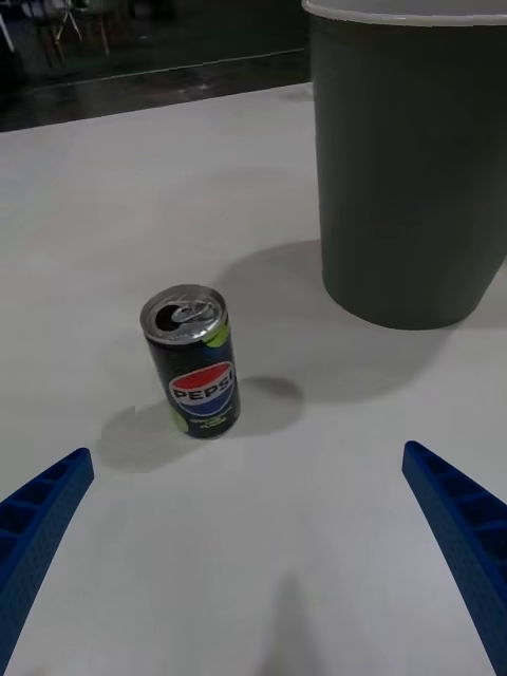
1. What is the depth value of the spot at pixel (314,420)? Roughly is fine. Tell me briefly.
31 cm from the camera.
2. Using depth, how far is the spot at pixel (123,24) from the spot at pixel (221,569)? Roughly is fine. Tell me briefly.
Just about 521 cm.
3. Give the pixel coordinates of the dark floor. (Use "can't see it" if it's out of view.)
(157,52)
